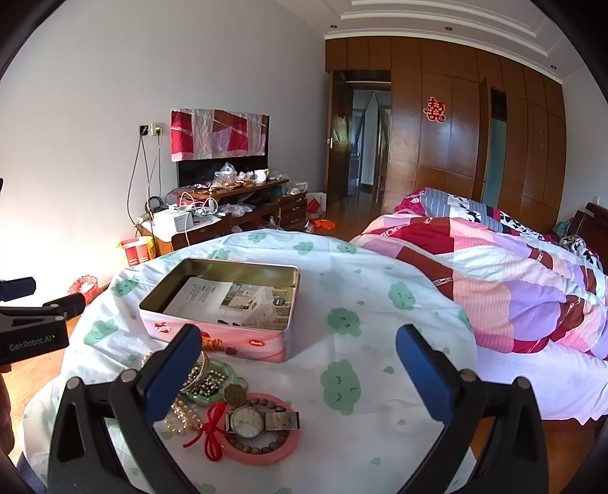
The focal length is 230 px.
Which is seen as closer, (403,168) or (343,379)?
(343,379)

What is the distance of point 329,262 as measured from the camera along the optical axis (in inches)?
18.34

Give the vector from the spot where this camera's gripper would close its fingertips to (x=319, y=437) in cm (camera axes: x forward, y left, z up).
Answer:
(3.4, -1.9, -12.3)

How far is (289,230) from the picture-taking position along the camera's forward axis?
7.176 feet

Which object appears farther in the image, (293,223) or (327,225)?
(327,225)

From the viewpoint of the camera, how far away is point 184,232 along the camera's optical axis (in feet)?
3.756

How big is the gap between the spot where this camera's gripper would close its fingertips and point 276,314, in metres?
0.204

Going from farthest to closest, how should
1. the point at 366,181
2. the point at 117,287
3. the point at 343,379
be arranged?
the point at 366,181 > the point at 117,287 > the point at 343,379

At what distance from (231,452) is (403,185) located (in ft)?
10.504

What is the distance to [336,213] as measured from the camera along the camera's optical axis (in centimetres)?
314.9

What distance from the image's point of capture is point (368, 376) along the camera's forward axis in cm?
22.7

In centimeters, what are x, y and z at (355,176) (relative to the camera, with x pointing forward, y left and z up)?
(430.1, -115.6, 162.5)

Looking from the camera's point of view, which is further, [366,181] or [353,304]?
[366,181]

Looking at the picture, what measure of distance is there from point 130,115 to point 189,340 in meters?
1.649

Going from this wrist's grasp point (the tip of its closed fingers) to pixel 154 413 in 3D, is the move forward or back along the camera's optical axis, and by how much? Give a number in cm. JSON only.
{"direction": "back", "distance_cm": 7.5}

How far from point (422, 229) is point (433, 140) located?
7.744ft

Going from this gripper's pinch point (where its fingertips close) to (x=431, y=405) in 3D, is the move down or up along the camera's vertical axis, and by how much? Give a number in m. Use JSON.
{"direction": "down", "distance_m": 0.017}

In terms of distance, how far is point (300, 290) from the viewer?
1.255 feet

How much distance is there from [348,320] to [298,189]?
1855mm

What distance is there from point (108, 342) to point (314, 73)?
339.2cm

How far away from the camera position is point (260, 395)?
203mm

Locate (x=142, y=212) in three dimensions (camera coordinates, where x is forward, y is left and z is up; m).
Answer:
(1.309, 1.048, 0.317)

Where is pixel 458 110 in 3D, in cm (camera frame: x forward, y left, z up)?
(189.0, -197.7, 181.2)

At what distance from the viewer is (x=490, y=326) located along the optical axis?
375 mm

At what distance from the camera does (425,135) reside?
7.523 ft

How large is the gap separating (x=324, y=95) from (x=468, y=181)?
2271 mm

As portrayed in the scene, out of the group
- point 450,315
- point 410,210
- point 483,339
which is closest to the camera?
point 450,315
